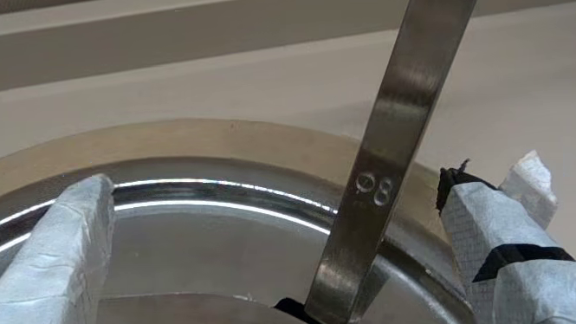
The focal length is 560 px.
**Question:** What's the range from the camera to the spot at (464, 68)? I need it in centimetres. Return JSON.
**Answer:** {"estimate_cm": 28.2}

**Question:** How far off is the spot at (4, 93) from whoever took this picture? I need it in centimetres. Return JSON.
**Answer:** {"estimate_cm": 25.3}

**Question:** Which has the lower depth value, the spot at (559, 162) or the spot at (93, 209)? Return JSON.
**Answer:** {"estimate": "spot at (93, 209)"}

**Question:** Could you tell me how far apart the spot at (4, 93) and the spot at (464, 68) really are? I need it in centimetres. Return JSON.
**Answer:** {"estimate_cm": 21.9}

